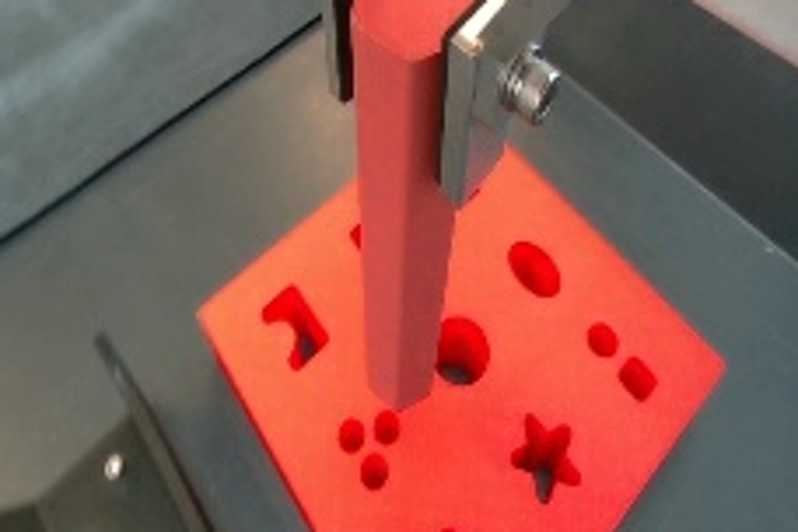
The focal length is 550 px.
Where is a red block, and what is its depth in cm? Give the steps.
Position in the image: (575, 379)
Endpoints: (314, 530), (613, 256)
Size in the image = √((613 - 314)² + (530 - 256)²) = 406 px
Physical size ≈ 22.4 cm
Distance from the camera = focal length × physical size / size in the image = 550 × 22.4 / 406 = 30.3 cm
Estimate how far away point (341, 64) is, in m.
0.144
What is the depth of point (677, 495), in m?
0.335
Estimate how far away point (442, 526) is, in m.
0.281
